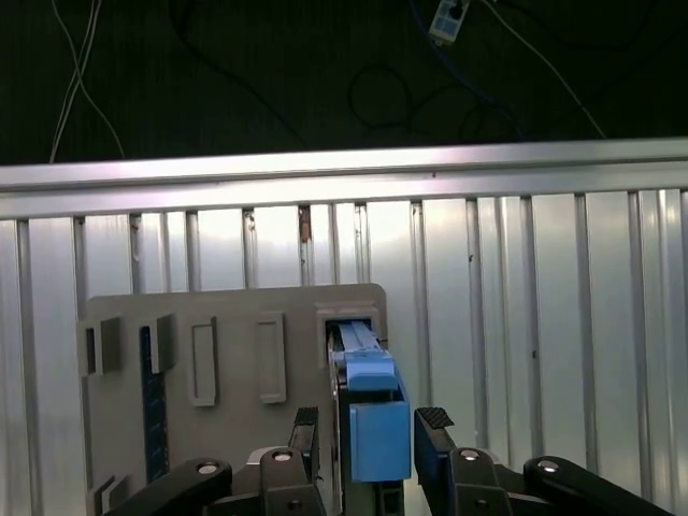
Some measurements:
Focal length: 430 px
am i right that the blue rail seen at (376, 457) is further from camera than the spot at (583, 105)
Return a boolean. False
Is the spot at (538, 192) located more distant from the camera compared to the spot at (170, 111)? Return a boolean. False
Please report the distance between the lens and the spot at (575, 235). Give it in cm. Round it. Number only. 31
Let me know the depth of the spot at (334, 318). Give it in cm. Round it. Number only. 26
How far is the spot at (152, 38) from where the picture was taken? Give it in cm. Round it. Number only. 113
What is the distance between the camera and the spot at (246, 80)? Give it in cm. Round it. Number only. 113
